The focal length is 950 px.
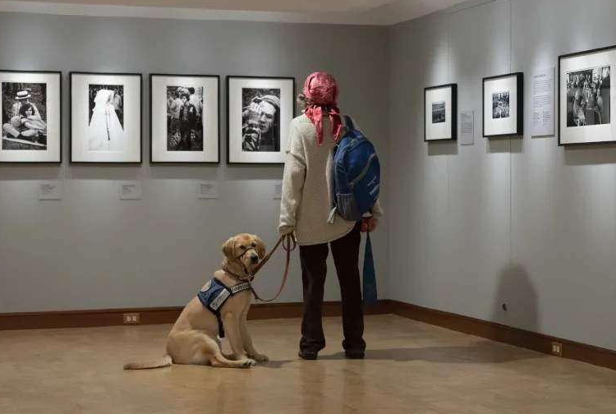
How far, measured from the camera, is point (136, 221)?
346 inches

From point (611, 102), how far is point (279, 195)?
3.70m

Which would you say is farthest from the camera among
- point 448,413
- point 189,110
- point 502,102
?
point 189,110

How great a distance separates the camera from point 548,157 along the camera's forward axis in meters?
6.97

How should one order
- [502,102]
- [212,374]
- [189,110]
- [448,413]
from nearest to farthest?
[448,413], [212,374], [502,102], [189,110]

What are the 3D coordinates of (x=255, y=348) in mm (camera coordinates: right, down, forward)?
(-404, 1079, 7269)

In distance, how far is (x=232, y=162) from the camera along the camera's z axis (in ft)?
29.3

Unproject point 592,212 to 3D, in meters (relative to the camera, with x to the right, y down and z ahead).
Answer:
(1.94, 0.04, 6.50)

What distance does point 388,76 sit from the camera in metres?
9.44

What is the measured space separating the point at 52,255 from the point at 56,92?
1466 millimetres

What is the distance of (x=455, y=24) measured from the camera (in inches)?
325

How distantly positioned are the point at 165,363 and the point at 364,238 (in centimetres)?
333

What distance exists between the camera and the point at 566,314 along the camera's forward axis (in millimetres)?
6754

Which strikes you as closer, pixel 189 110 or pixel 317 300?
pixel 317 300

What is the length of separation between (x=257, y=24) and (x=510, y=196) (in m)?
3.10

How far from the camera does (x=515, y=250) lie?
24.2ft

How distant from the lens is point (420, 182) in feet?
29.1

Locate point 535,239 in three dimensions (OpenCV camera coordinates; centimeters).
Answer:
(169, 24, 712)

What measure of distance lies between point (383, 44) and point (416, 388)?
181 inches

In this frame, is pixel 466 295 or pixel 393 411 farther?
pixel 466 295

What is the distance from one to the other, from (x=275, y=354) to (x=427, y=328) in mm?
1883

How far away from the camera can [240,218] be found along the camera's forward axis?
355 inches
